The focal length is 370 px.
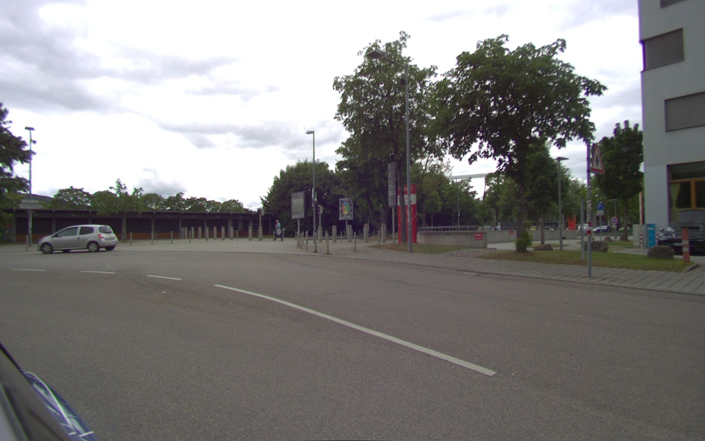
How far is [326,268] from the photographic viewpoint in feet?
36.8

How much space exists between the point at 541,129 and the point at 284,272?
30.3 ft

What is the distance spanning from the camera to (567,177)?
930 inches

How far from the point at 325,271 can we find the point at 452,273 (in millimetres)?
3549

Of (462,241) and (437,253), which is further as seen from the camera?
(462,241)

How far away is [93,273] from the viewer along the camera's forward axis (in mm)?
10811

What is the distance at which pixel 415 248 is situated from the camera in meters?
17.2

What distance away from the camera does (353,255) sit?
1498cm

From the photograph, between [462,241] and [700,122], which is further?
[700,122]

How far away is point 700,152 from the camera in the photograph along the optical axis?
20.6 meters

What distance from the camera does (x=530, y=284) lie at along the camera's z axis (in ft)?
25.8

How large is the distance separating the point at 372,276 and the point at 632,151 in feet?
103

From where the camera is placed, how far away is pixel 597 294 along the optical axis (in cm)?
678

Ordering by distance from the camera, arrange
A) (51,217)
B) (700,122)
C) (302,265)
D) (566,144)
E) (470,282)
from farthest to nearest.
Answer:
(51,217) > (700,122) > (566,144) > (302,265) > (470,282)

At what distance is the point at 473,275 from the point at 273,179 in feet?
149

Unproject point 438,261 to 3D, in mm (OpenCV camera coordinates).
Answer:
(3021, 1369, 12156)

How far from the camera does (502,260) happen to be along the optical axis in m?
12.0

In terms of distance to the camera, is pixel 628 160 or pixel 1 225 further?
pixel 1 225

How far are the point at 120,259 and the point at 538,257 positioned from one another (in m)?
15.7

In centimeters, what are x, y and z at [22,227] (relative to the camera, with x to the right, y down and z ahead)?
(-3261, 79, 3679)

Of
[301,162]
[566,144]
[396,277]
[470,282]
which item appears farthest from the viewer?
[301,162]

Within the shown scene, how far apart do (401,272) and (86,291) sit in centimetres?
745

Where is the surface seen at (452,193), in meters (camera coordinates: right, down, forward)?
(20.46, -4.79, 71.11)
